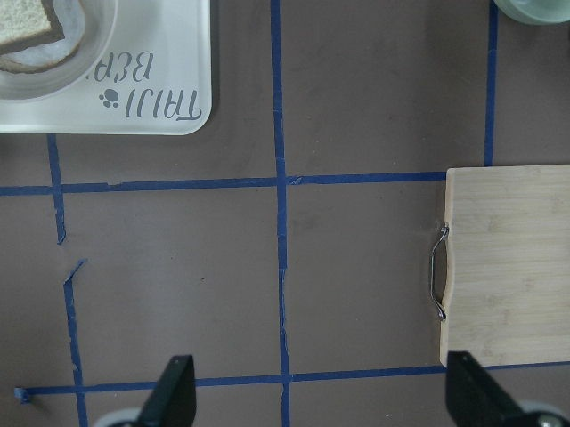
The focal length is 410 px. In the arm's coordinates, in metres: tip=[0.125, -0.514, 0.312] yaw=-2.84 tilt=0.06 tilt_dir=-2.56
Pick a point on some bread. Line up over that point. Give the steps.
Bread: at (30, 24)
Where the gripper would land: (283, 238)
Offset right in the image ≈ -0.226 m
Offset up in the image ≈ 0.214 m
Image right, in the arm's axes = (cos(yaw), sin(yaw)) = (cos(-2.84), sin(-2.84)) = (-0.955, -0.297)
Image up, in the arm's axes = (-sin(yaw), cos(yaw)) = (0.297, -0.955)
Move = offset right · image right + offset up · image up = -0.226 · (-0.955, -0.297) + 0.214 · (0.297, -0.955) = (0.279, -0.137) m
Target = tip + move = (0.125, -0.514) + (0.279, -0.137) = (0.404, -0.651) m
Length of the move = √(0.279² + (-0.137)²) = 0.311 m
Lined up to begin with (within 0.02 m)? 0.311 ≥ 0.02, so no
